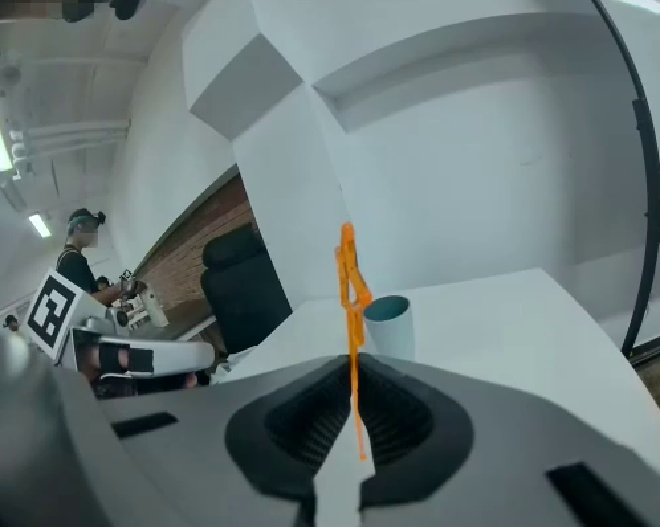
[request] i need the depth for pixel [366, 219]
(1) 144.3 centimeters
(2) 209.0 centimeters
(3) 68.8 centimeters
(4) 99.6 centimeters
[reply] 3
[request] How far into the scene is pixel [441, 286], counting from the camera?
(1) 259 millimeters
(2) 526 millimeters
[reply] 2
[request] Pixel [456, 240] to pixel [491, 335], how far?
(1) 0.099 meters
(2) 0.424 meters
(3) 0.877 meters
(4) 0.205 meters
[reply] 2
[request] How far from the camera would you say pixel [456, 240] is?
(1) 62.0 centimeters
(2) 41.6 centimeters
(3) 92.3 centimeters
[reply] 1
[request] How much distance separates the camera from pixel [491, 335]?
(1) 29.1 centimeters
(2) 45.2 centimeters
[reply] 1
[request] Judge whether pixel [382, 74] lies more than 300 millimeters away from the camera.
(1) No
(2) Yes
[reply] 2
